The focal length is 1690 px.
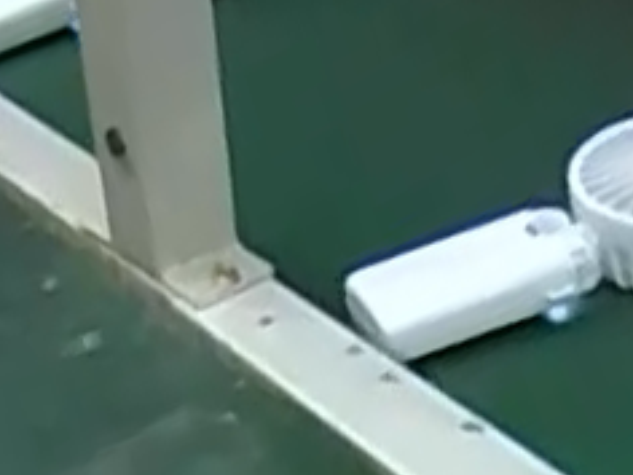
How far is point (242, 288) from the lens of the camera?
2.218ft

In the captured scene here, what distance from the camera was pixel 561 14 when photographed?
3.014ft

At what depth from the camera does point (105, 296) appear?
69.6cm

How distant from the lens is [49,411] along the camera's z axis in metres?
0.614

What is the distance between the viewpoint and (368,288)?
67.5 cm

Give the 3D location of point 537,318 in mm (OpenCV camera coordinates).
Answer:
(87, 32, 675)

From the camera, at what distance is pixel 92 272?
71.4 centimetres

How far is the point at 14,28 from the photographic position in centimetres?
93.9

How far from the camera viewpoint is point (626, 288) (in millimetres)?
680

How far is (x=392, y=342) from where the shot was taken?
65.2cm
